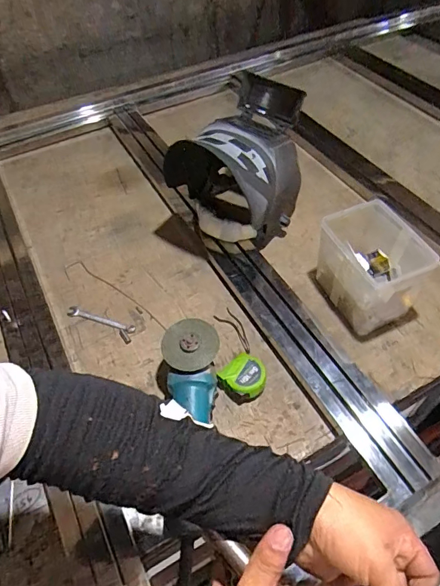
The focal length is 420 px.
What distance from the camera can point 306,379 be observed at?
2.140 feet

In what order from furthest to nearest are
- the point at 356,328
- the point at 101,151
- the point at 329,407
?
1. the point at 101,151
2. the point at 356,328
3. the point at 329,407

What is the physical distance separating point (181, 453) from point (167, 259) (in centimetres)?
54.6

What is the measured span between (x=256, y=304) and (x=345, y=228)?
25.5cm

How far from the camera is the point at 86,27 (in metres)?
1.612

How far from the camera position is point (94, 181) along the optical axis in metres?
1.005

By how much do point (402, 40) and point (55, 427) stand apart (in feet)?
5.185

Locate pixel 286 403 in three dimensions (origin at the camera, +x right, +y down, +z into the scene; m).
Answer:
(0.104, 0.174, 0.663)

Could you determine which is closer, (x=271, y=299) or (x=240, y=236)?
(x=271, y=299)

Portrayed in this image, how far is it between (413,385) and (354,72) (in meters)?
1.009

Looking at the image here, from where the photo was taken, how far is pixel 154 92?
117.1 centimetres

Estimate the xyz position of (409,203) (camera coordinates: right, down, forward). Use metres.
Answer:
(0.405, -0.192, 0.867)

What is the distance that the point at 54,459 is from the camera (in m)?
0.343

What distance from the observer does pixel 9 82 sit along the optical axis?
1.481m

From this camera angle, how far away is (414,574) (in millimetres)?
349

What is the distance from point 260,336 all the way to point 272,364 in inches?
2.31

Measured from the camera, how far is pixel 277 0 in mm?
2408

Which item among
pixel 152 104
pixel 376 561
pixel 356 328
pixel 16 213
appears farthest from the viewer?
pixel 152 104

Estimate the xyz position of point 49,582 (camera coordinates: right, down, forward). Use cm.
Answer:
(-21.2, 36.0, 54.7)

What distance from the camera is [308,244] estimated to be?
869mm

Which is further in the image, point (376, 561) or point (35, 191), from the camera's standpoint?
point (35, 191)

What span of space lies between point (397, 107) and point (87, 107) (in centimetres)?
85.0

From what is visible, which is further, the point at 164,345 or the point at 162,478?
the point at 164,345
